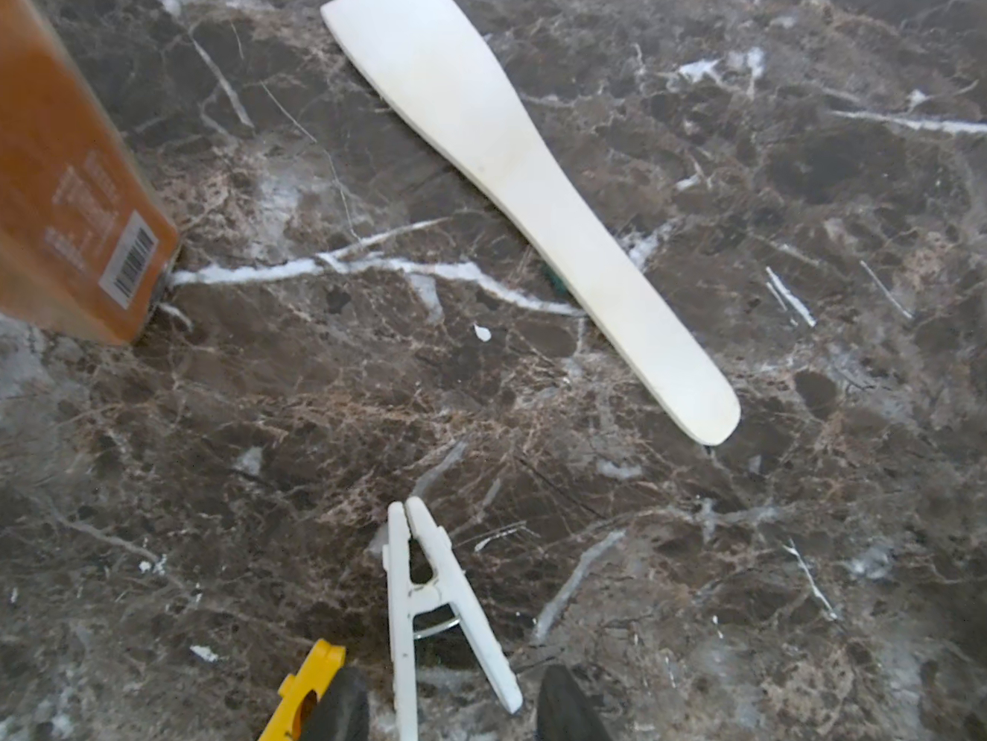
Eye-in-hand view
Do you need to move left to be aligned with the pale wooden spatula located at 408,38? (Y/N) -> Y
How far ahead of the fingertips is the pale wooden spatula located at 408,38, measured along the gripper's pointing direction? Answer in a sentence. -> Moving straight along its axis, the tool tip reaches the level of the pale wooden spatula located at 408,38 after 17.2 cm.
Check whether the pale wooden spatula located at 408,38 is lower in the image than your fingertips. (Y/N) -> N.
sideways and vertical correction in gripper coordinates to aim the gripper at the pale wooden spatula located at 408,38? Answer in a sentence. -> In the end effector's frame, pointing the fingers straight at the pale wooden spatula located at 408,38 calls for a shift of 1.6 cm left and 12.1 cm up.
